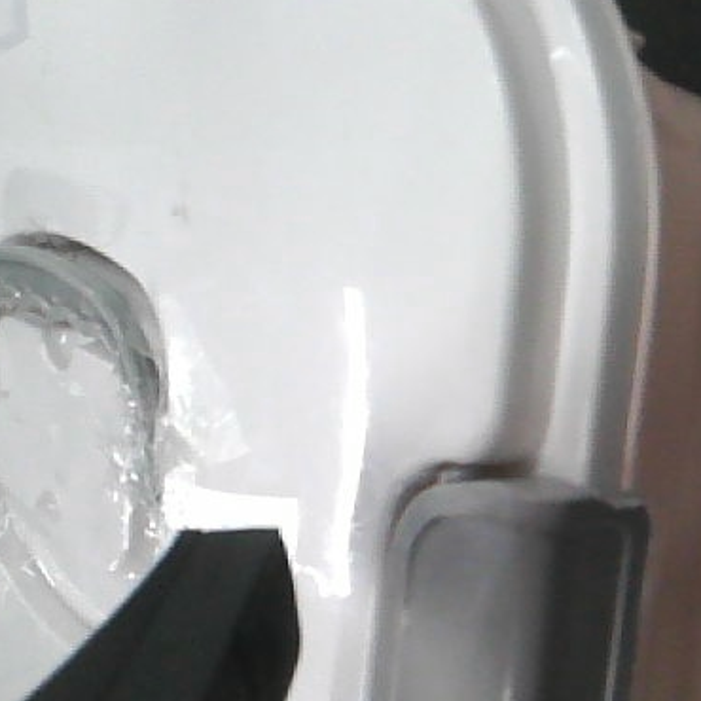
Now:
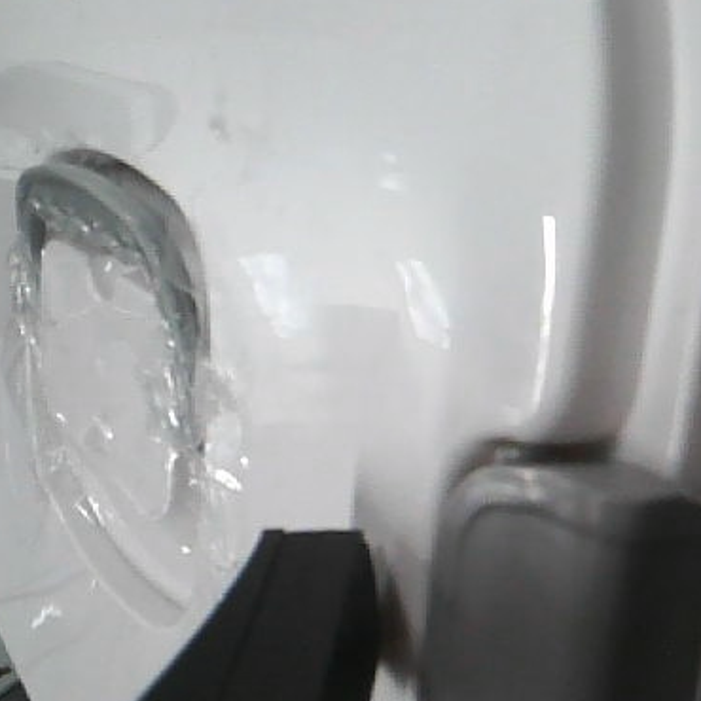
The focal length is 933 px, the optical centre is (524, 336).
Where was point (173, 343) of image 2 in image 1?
[133, 404]
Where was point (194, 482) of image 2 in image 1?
[151, 531]
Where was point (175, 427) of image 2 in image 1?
[134, 481]
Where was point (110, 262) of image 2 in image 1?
[66, 335]
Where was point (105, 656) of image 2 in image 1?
out of view
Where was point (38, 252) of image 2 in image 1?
out of view
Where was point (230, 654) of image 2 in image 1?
on the gripper
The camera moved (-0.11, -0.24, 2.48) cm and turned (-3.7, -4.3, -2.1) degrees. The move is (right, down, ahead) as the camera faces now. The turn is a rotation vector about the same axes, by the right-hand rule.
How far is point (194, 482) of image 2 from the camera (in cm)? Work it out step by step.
Same point in image 1: (151, 531)
Lens distortion: small
Corrected for the turn = (151, 531) rotated by (3.7, 4.3, 2.1) degrees = (228, 453)
Disparity in x = 228 - 194 = 34 px
Pixels from centre = 228 - 524 = -296 px
Depth = (focal length * move right - pixels from centre * move ahead) / disparity = (933 * (-0.11) - (-296) * 2.48) / 34 = (-102.63 - (-734.08)) / 34 = 631.45 / 34 = 18.6 cm
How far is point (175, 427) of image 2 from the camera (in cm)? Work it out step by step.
Same point in image 1: (134, 481)
Lens distortion: small
Corrected for the turn = (134, 481) rotated by (3.7, 4.3, 2.1) degrees = (213, 404)
Disparity in x = 213 - 175 = 38 px
Pixels from centre = 213 - 524 = -311 px
Depth = (focal length * move right - pixels from centre * move ahead) / disparity = (933 * (-0.11) - (-311) * 2.48) / 38 = (-102.63 - (-771.28)) / 38 = 668.65 / 38 = 17.6 cm
